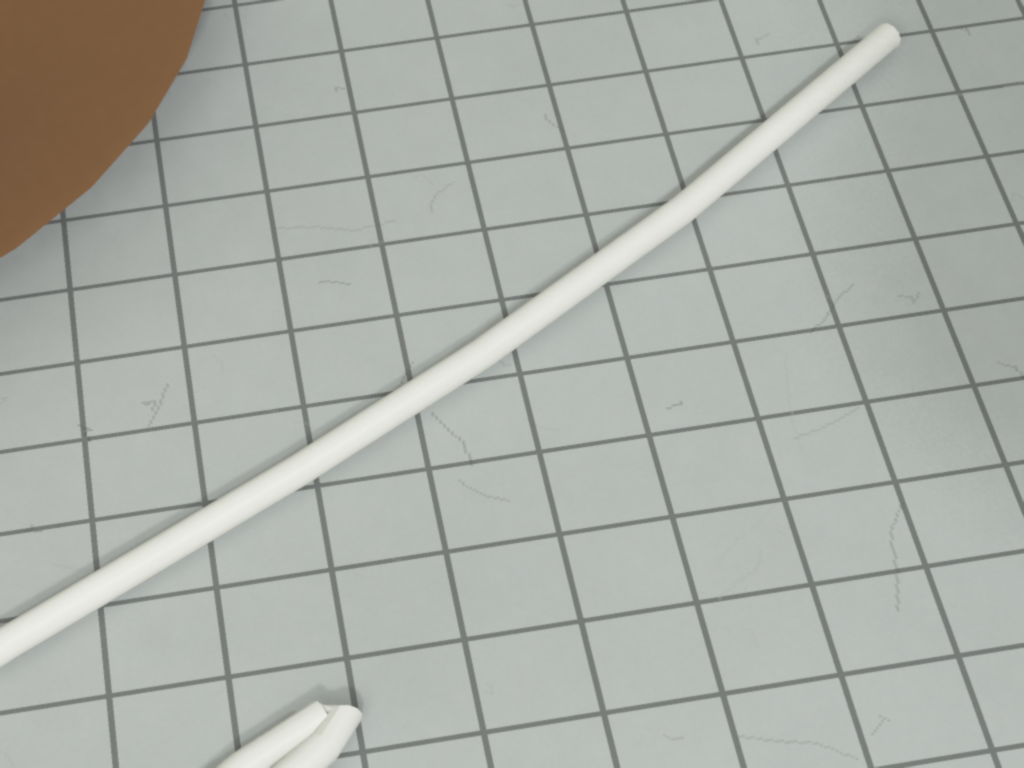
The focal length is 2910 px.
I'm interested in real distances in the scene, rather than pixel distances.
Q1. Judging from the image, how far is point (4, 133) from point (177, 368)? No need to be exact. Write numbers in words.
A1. Six centimetres

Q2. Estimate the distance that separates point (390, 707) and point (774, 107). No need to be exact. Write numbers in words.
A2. Fifteen centimetres

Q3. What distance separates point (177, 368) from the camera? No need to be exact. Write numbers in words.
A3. Fifty centimetres

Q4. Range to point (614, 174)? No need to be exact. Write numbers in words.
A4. Fifty-three centimetres

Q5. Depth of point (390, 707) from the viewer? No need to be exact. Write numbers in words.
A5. Forty-four centimetres

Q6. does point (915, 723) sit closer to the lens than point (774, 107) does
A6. Yes

